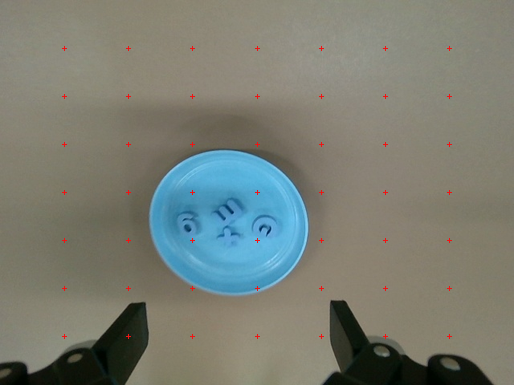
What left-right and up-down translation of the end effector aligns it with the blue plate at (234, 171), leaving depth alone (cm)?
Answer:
Left: 1.7 cm, then up: 6.1 cm.
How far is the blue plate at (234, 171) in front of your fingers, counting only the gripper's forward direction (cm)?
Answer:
22.7 cm.
